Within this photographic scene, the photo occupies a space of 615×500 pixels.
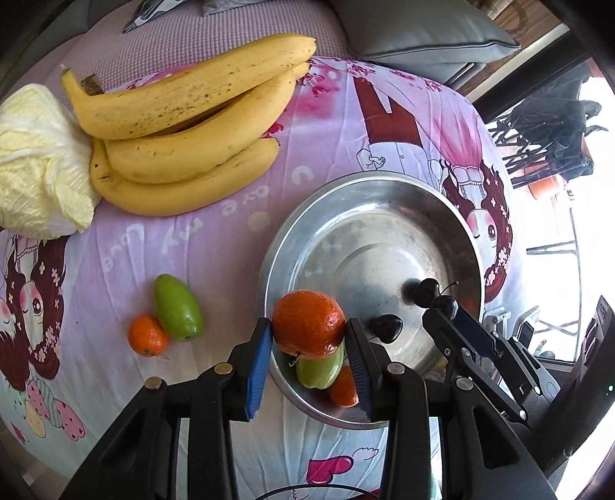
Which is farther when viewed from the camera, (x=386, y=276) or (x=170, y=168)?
(x=386, y=276)

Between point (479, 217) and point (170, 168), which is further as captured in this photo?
point (479, 217)

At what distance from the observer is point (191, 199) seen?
17.4 centimetres

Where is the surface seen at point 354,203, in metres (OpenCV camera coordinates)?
(0.044, -0.055, 0.204)

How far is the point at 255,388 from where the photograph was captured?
7.5cm

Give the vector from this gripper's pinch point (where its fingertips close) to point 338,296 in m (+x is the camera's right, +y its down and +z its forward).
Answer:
(0.029, -0.006, 0.079)

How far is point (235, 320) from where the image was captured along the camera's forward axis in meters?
0.189

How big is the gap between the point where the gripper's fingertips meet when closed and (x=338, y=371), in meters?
0.074

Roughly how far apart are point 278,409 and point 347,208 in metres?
0.195

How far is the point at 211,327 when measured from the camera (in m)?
0.184

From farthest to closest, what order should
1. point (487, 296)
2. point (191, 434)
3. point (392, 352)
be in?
point (487, 296) > point (392, 352) > point (191, 434)

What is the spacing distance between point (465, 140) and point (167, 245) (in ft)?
1.349

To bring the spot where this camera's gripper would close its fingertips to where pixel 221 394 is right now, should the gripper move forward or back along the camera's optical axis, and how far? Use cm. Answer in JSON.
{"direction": "back", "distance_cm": 6.5}

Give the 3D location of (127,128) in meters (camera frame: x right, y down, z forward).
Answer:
(-0.115, -0.087, 0.099)

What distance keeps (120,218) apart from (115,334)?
11.1 centimetres

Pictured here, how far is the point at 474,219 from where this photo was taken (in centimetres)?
24.5

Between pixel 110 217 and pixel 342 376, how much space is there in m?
0.261

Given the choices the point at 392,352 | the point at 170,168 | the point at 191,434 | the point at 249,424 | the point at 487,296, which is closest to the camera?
the point at 191,434

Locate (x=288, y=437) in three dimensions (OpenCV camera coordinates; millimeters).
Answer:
(-18, 170, 185)

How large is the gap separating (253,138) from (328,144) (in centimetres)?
9.3

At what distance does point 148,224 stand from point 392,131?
282 millimetres

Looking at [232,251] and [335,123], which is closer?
[232,251]

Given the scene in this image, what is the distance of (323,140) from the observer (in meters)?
0.218

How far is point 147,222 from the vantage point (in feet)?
0.582

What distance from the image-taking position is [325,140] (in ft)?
0.718

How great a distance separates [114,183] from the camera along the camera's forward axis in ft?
0.441

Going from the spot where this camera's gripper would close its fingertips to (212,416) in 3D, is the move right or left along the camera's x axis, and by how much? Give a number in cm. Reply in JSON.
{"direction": "left", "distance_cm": 2.7}
